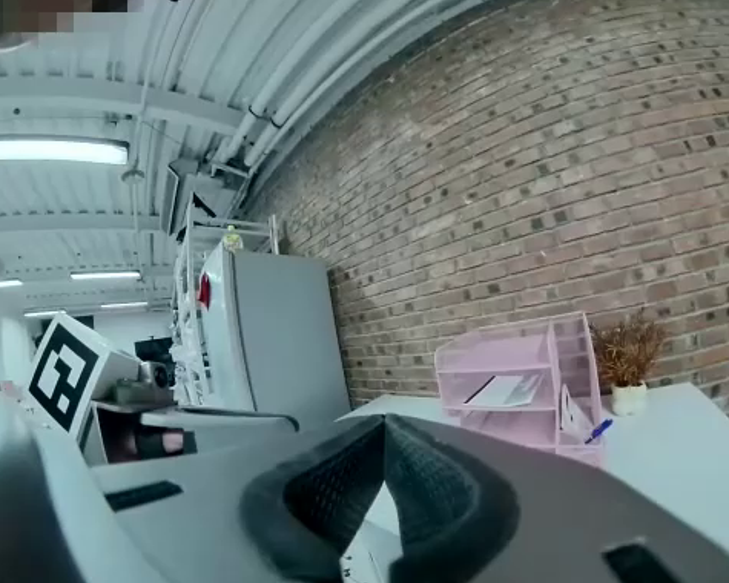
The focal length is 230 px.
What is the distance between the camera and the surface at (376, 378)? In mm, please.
Somewhere near 1089 millimeters.
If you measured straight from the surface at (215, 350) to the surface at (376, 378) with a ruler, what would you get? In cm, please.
I'd say 76.6 centimeters.
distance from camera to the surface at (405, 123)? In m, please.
The camera is 0.936 meters from the surface at (405, 123).
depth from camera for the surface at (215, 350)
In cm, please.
Approximately 94.3 centimeters.
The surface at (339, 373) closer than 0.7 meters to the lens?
no
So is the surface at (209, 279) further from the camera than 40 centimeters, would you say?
yes
